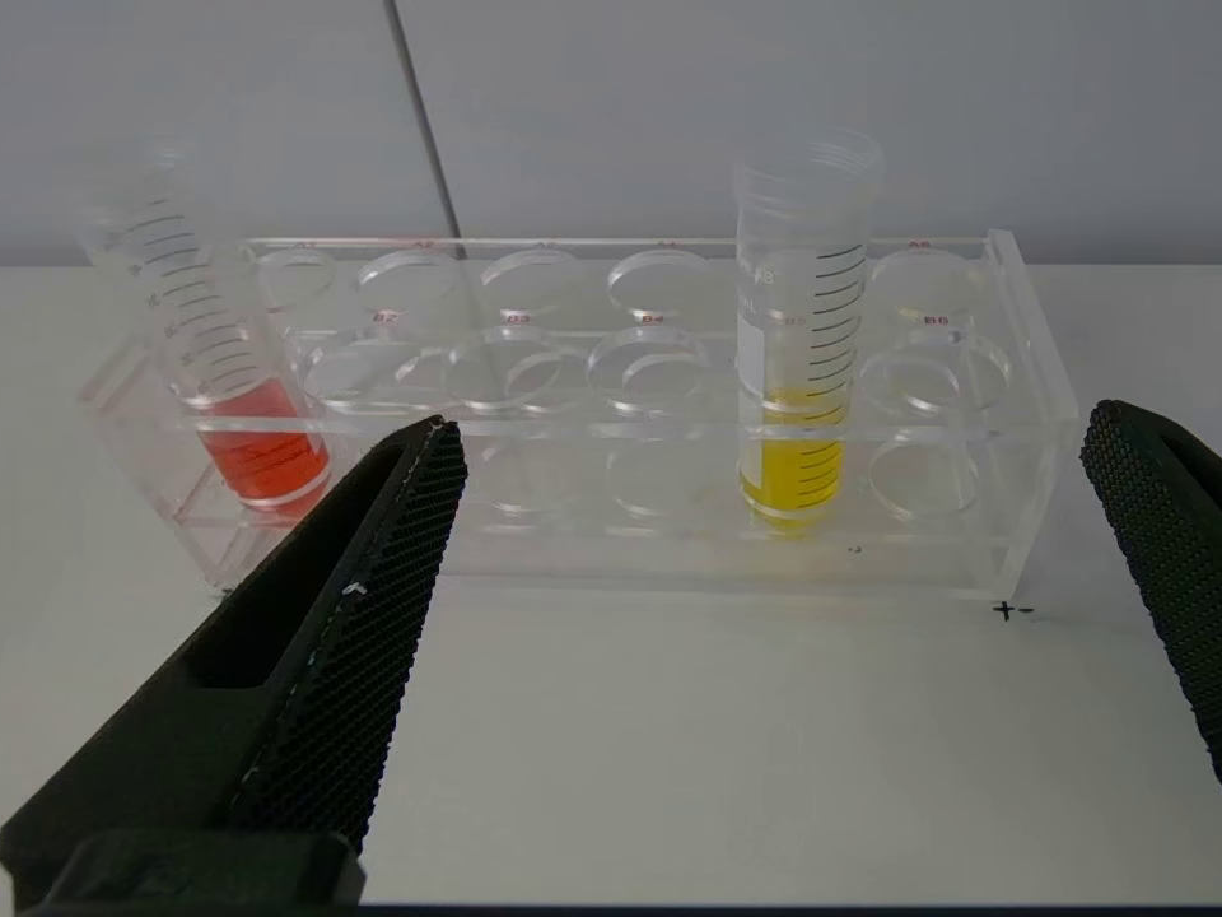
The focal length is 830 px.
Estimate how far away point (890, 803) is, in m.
0.198
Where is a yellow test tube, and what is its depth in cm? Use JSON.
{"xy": [800, 331], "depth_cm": 17.9}
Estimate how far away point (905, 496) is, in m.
0.255
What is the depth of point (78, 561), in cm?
25.8
